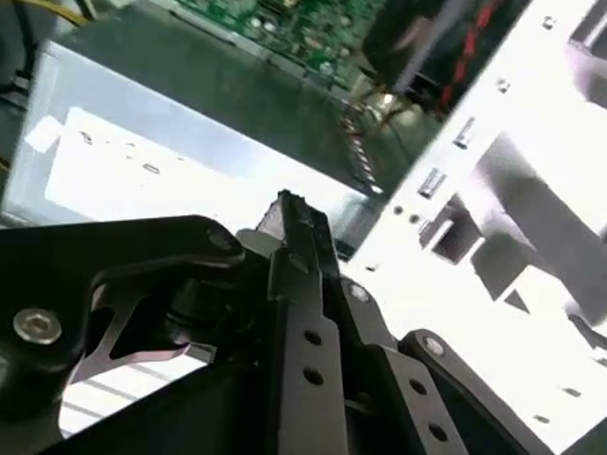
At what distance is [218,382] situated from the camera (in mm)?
84

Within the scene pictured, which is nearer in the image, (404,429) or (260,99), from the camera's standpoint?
(404,429)

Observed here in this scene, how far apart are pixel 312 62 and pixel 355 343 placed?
25.8 cm

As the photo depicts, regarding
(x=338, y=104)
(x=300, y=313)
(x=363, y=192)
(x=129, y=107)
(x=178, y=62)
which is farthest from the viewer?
(x=338, y=104)

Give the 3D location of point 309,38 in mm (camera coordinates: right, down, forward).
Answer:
(3, -112, 329)

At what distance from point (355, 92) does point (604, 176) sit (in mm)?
195

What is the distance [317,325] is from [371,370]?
0.013 m

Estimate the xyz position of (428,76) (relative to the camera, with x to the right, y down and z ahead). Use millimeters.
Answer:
(44, -54, 200)

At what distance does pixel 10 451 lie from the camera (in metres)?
0.065

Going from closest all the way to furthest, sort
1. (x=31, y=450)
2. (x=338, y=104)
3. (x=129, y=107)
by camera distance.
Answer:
1. (x=31, y=450)
2. (x=129, y=107)
3. (x=338, y=104)

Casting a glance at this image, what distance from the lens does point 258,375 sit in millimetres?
88

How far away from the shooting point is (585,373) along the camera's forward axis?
484 mm

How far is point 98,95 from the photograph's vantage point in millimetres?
198

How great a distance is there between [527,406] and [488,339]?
0.320 ft

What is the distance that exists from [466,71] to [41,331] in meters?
0.168

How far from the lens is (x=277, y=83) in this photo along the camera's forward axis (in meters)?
0.309

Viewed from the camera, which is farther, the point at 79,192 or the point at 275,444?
the point at 79,192

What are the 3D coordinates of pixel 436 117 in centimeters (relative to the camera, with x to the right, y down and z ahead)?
(4.8, -4.0, 20.5)

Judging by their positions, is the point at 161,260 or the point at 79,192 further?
the point at 79,192

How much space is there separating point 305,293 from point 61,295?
0.164 ft

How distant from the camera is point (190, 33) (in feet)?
1.010

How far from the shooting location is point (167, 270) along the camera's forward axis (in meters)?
0.102

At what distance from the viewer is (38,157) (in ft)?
0.680
